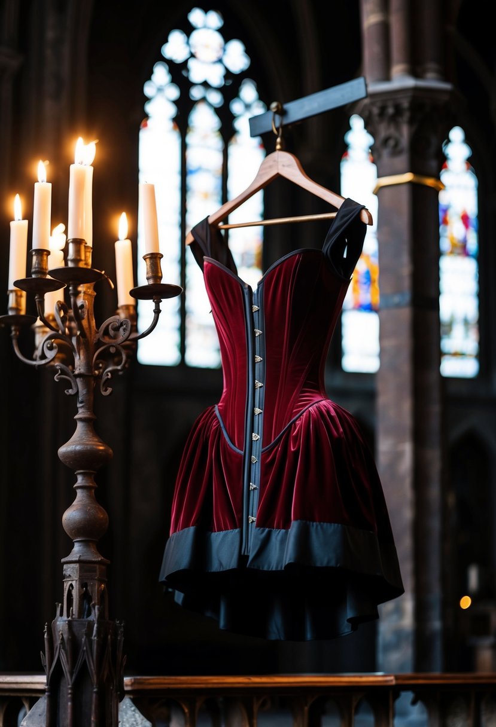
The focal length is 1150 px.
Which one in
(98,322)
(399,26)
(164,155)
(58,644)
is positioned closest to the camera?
(58,644)

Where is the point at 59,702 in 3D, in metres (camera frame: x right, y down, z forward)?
(-0.52, 0.93, 3.15)

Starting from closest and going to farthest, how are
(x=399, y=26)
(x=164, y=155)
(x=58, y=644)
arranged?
(x=58, y=644)
(x=399, y=26)
(x=164, y=155)

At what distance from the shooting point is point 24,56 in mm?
10266

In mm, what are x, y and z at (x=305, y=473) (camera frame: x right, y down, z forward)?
(170, 327, 3393)

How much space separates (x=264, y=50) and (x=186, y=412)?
4202 mm

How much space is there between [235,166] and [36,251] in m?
9.46

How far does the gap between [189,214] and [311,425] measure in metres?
9.23

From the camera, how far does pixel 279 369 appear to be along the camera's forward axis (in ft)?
11.8

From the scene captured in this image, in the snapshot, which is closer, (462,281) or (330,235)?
(330,235)

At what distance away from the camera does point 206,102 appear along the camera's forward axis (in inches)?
500

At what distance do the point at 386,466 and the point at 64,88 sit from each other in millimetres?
4863

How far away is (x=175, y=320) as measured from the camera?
12.2 metres

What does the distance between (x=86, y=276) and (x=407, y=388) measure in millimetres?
4484

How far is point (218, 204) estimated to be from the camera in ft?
41.1

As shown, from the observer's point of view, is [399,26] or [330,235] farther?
[399,26]

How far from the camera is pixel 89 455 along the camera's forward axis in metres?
3.32

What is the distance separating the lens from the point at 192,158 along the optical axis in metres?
12.6

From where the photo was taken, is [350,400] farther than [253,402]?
Yes

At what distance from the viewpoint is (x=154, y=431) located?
1194cm

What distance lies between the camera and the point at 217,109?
12719 mm

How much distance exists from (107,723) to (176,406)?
350 inches

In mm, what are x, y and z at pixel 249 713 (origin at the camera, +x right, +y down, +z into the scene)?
(4, 1294, 4230)
